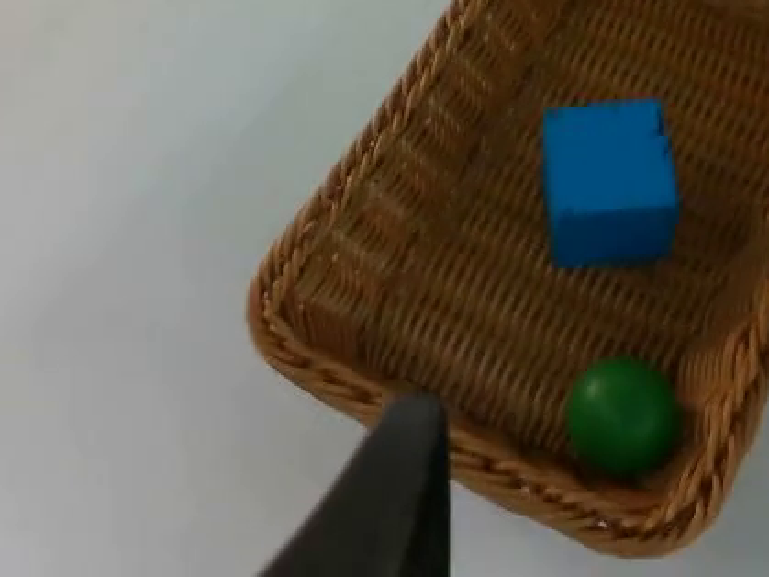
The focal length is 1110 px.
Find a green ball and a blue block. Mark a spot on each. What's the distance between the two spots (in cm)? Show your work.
Green ball: at (623, 407), depth ≈ 41.2 cm
Blue block: at (612, 190), depth ≈ 43.9 cm
Offset in the image plane ≈ 7.9 cm
Depth offset = 43.9 − 41.2 = 2.7 cm
Total distance = √(offset in the image plane² + depth offset²) = √(7.9² + 2.7²) = 8.3 cm
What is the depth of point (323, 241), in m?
0.446
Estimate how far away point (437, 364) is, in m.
0.466
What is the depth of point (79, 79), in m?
0.562
